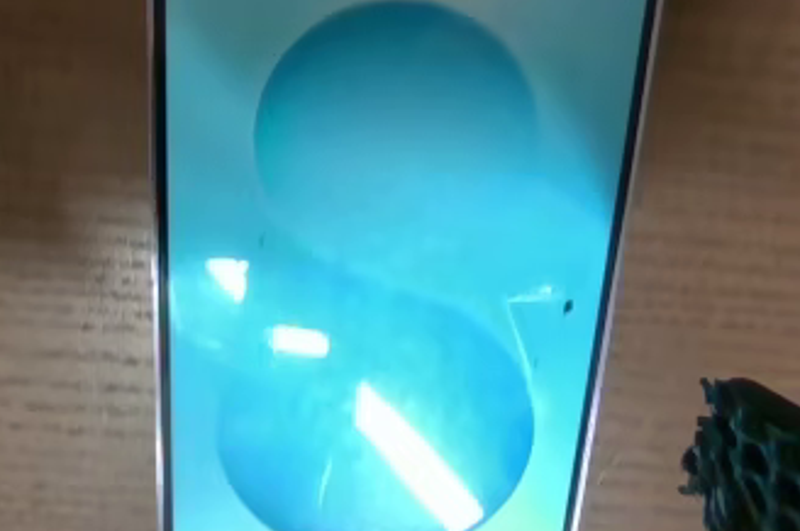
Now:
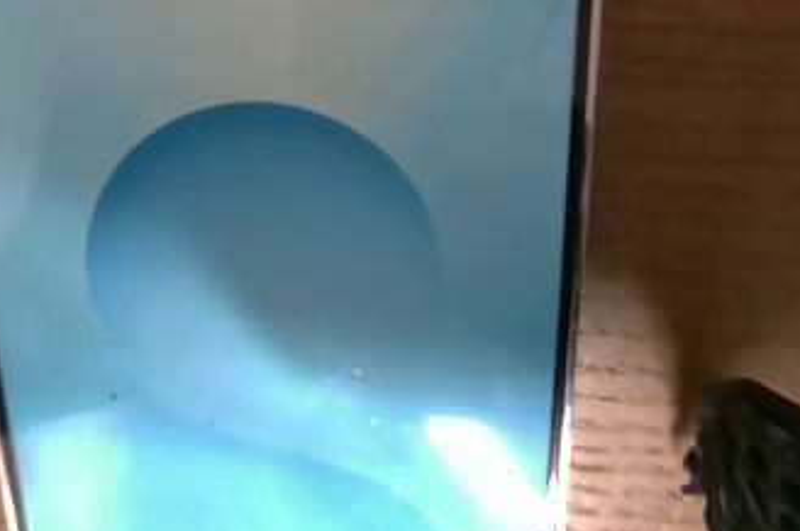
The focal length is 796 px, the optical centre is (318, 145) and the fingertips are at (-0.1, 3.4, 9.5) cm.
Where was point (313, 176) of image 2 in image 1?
[446, 62]
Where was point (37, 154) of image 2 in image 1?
[228, 34]
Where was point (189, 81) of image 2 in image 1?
out of view
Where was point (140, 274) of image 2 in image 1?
[300, 136]
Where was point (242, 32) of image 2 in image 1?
out of view
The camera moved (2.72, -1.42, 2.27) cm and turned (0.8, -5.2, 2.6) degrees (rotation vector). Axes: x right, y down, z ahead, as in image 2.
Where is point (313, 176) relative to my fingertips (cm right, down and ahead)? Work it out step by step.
In image 1: (446, 62)
Lens distortion: small
With the camera's turn undone = (446, 62) rotated by (-0.8, 5.2, -2.6) degrees = (517, 64)
Shift in x = 517 - 313 = 204 px
Pixels from centre = 517 - 318 = 199 px
Depth = (focal length * move right - pixels from centre * move ahead) / shift = (796 * 2.72 - 199 * 2.27) / 204 = (2165.12 - 451.73) / 204 = 1713.39 / 204 = 8.4 cm
Right of the camera = (x - centre x) * depth / focal length = (313 - 318) * 8.4 / 796 = -0.1 cm
Down from the camera = (y - centre y) * depth / focal length = (176 - 145) * 8.4 / 796 = 0.3 cm
From the fingertips = (right, down, depth) - fingertips = (-0.1, 0.3, 8.4) - (-0.1, 3.4, 9.5) = (0.0, -3.1, -1.1) cm
Between the fingers? no
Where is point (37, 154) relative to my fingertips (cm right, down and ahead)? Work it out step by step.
In image 1: (228, 34)
Lens distortion: small
With the camera's turn undone = (228, 34) rotated by (-0.8, 5.2, -2.6) degrees = (296, 49)
Shift in x = 296 - 37 = 259 px
Pixels from centre = 296 - 318 = -22 px
Depth = (focal length * move right - pixels from centre * move ahead) / shift = (796 * 2.72 - (-22) * 2.27) / 259 = (2165.12 - (-49.94)) / 259 = 2215.06 / 259 = 8.6 cm
Right of the camera = (x - centre x) * depth / focal length = (37 - 318) * 8.6 / 796 = -3.0 cm
Down from the camera = (y - centre y) * depth / focal length = (154 - 145) * 8.6 / 796 = 0.1 cm
From the fingertips = (right, down, depth) - fingertips = (-3.0, 0.1, 8.6) - (-0.1, 3.4, 9.5) = (-2.9, -3.3, -0.9) cm
Between the fingers? no
